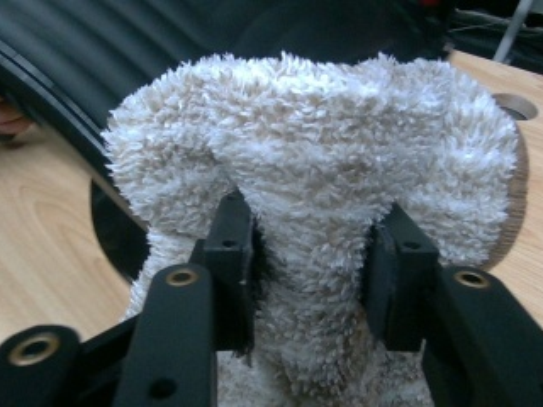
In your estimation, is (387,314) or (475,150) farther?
(475,150)

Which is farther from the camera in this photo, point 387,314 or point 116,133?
point 116,133

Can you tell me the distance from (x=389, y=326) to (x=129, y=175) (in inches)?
3.00

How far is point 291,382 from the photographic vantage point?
0.095m

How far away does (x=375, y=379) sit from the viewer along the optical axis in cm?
9.8

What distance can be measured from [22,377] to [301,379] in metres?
0.064

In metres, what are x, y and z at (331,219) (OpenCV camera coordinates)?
(0.015, 0.004, 0.090)

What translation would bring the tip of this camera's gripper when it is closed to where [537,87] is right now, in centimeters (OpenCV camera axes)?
(29.1, -13.9, 30.2)

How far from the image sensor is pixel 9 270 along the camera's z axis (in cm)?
26.5

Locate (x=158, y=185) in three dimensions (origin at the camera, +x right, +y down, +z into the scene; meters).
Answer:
(-0.032, -0.005, 0.103)

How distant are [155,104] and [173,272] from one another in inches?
2.00

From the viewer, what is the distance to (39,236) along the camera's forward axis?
284 mm

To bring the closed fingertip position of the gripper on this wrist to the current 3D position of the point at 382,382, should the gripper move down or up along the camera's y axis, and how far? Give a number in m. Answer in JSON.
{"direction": "down", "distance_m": 0.040}

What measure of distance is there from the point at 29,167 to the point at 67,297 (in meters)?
0.155

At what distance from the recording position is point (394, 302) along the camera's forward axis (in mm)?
77

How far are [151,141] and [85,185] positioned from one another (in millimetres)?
258

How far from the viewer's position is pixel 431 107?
96 millimetres

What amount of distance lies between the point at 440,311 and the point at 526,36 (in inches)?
84.58

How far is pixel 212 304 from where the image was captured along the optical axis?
64mm

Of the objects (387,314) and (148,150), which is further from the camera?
(148,150)

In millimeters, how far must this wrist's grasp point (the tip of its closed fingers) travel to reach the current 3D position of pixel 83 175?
282

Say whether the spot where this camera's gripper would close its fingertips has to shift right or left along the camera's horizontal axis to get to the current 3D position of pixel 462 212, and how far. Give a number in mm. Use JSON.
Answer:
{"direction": "right", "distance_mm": 46}

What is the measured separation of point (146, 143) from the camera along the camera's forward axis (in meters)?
0.099

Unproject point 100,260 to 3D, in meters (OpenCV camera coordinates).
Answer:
(-0.126, 0.042, 0.270)

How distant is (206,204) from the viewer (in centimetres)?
10.7
